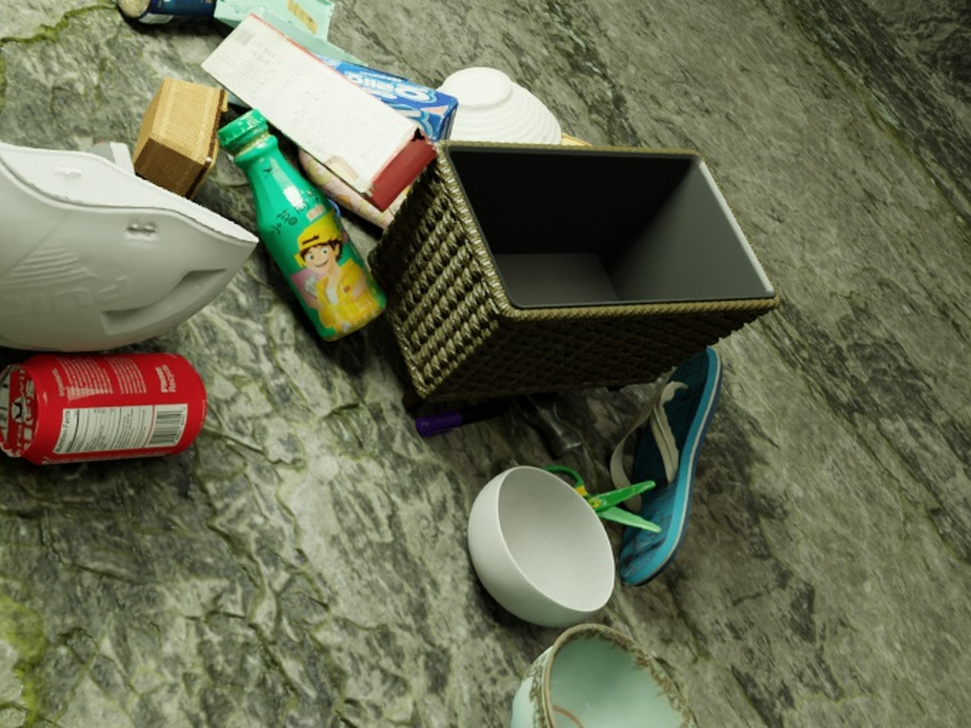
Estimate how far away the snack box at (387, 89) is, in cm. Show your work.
Edge pixels: (324, 58), (438, 141)
Actual span ~ 13.8 cm
Span in the image = sqrt((438 - 324)**2 + (141 - 58)**2) = 141 px
Focal length ~ 1310 px
Distance = focal length * actual span / span in the image = 1310 * 13.8 / 141 = 128.2 cm
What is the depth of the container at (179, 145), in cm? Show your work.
Edge pixels: (197, 83), (163, 188)
Actual span ~ 9.9 cm
Span in the image = sqrt((197 - 163)**2 + (188 - 83)**2) = 110 px
Distance = focal length * actual span / span in the image = 1310 * 9.9 / 110 = 117.9 cm
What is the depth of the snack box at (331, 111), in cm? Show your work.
Edge pixels: (226, 38), (414, 180)
Actual span ~ 20.9 cm
Span in the image = sqrt((414 - 226)**2 + (180 - 38)**2) = 236 px
Distance = focal length * actual span / span in the image = 1310 * 20.9 / 236 = 116.0 cm
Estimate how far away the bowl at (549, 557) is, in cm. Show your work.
Edge pixels: (538, 467), (539, 626)
Actual span ~ 13.5 cm
Span in the image = sqrt((539 - 538)**2 + (626 - 467)**2) = 159 px
Distance = focal length * actual span / span in the image = 1310 * 13.5 / 159 = 111.2 cm
